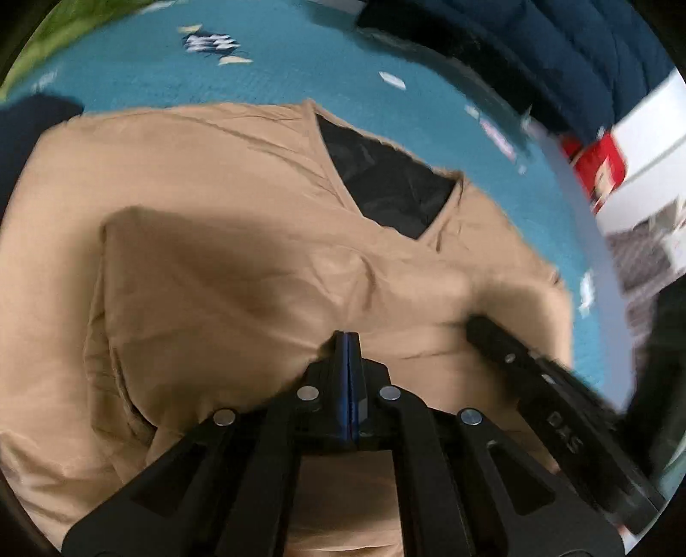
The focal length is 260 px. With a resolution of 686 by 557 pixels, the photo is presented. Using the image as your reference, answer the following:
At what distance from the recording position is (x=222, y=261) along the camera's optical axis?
113mm

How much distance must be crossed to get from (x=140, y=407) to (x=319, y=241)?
4.65 inches

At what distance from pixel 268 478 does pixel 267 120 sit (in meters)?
0.196

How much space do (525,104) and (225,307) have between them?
2.487 ft

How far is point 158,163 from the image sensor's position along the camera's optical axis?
11.5 centimetres

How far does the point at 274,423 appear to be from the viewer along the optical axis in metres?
0.060

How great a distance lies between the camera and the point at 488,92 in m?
0.492

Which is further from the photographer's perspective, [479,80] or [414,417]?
[479,80]

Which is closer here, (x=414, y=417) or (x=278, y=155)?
(x=414, y=417)

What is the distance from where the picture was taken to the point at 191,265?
0.365 feet

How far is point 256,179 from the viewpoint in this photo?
132mm

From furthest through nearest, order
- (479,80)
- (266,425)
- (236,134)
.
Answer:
(479,80) > (236,134) > (266,425)

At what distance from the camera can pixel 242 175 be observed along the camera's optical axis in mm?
130

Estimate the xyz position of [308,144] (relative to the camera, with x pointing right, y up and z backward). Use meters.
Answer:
(-0.025, 0.093, -0.166)

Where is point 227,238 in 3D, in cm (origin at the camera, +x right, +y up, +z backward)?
(-5.5, 1.9, -11.5)

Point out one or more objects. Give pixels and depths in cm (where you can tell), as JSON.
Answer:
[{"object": "large tan garment", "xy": [223, 266], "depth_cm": 11.3}, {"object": "teal bedspread", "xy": [279, 73]}, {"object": "red box", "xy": [600, 167]}]

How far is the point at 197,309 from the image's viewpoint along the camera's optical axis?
0.354 feet

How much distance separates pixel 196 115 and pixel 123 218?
0.091 m
